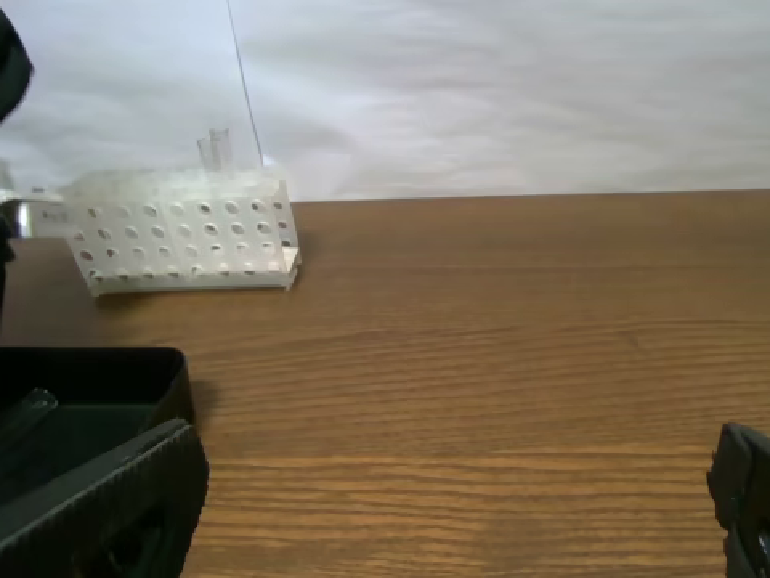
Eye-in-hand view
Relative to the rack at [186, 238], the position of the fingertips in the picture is lower.
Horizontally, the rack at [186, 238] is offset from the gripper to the left.
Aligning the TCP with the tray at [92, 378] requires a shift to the left.
